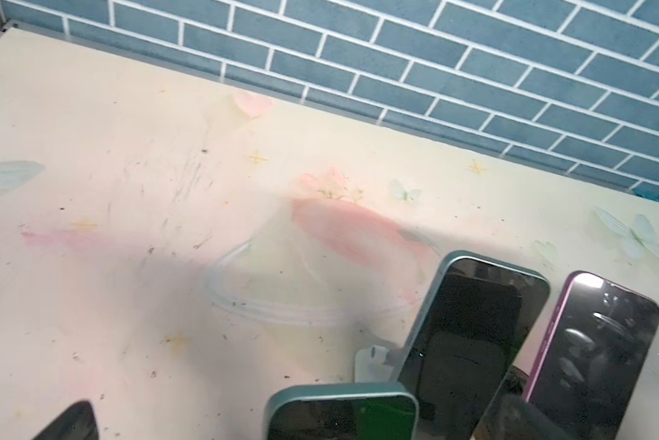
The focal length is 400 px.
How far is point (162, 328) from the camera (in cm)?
33.3
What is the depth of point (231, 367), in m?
0.33
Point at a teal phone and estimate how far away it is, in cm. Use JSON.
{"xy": [337, 430], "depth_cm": 17.3}
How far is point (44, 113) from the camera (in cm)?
43.7
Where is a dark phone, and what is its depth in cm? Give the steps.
Location: (605, 320)
Endpoints: (541, 346), (635, 383)
Size in the image = sqrt((635 - 541)^2 + (383 - 346)^2) = 101 px
True size ≈ 7.3 cm
Depth = focal length * true size / size in the image = 400 * 7.3 / 101 = 28.9 cm
